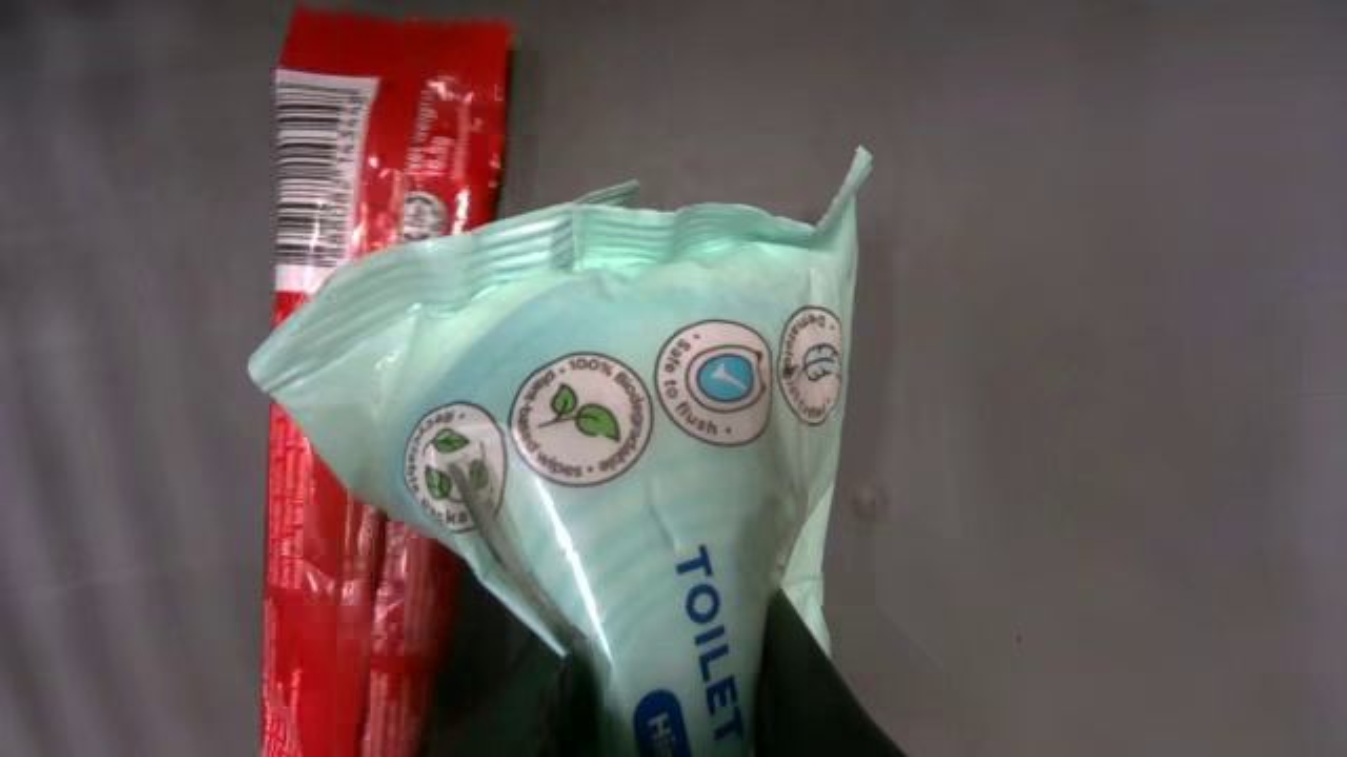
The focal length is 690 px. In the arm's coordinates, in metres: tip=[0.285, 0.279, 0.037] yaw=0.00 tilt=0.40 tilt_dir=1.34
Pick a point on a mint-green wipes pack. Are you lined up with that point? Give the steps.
Mint-green wipes pack: pixel (630, 463)
Spot straight below the gripper: (668, 620)
Offset right in the picture ≈ -0.006 m
Offset up in the picture ≈ 0.025 m
Picture right, in the arm's axes = (cos(yaw), sin(yaw)) = (cos(0.00), sin(0.00)) = (1.000, 0.000)
Picture up, in the arm's axes = (-sin(yaw), cos(yaw)) = (0.000, 1.000)
Move = offset right × picture right + offset up × picture up = -0.006 × (1.000, 0.000) + 0.025 × (0.000, 1.000) = (-0.006, 0.025) m
Goal = tip + move = (0.285, 0.279) + (-0.006, 0.025) = (0.279, 0.304) m
Length of the move = √((-0.006)² + 0.025²) = 0.026 m
Lined up (within 0.02 m)? 0.026 ≥ 0.02, so no
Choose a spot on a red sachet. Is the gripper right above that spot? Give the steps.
Red sachet: pixel (316, 539)
Spot straight below the gripper: (668, 620)
Offset right in the picture ≈ -0.055 m
Offset up in the picture ≈ 0.007 m
Picture right, in the arm's axes = (cos(yaw), sin(yaw)) = (cos(0.00), sin(0.00)) = (1.000, 0.000)
Picture up, in the arm's axes = (-sin(yaw), cos(yaw)) = (0.000, 1.000)
Move = offset right × picture right + offset up × picture up = -0.055 × (1.000, 0.000) + 0.007 × (0.000, 1.000) = (-0.055, 0.007) m
Goal = tip + move = (0.285, 0.279) + (-0.055, 0.007) = (0.230, 0.286) m
Length of the move = √((-0.055)² + 0.007²) = 0.055 m
Lined up (within 0.02 m)? 0.055 ≥ 0.02, so no
